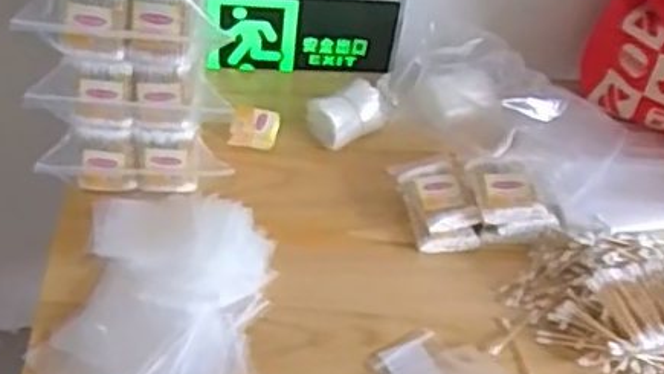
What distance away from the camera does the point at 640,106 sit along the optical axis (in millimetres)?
955

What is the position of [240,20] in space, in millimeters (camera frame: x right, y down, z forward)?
(-101, -184, 978)

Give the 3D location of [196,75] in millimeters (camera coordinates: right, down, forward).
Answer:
(-124, -102, 805)

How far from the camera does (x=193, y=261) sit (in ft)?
2.482

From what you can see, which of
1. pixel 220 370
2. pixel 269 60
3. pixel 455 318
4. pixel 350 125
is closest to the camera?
pixel 220 370

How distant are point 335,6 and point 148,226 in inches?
13.98

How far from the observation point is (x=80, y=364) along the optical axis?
0.711 metres

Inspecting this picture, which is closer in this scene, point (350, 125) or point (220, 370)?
point (220, 370)

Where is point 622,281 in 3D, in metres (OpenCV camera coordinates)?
(0.246, 0.080, 0.776)

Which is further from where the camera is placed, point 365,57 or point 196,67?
point 365,57

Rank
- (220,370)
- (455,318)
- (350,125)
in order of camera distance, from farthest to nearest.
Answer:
(350,125), (455,318), (220,370)

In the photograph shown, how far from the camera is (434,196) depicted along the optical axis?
845 millimetres

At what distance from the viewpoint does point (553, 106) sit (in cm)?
88.1

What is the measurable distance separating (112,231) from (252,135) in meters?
0.202

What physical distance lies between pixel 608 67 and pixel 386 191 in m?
0.282

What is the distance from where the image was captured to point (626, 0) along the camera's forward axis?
0.954 metres

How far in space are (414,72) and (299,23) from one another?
6.55 inches

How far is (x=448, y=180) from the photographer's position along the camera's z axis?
862 mm

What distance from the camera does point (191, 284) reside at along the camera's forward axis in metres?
0.746

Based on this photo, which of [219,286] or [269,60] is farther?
[269,60]

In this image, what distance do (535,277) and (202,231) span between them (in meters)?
0.306

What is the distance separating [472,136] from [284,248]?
0.249 m

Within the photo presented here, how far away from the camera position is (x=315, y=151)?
93.9cm
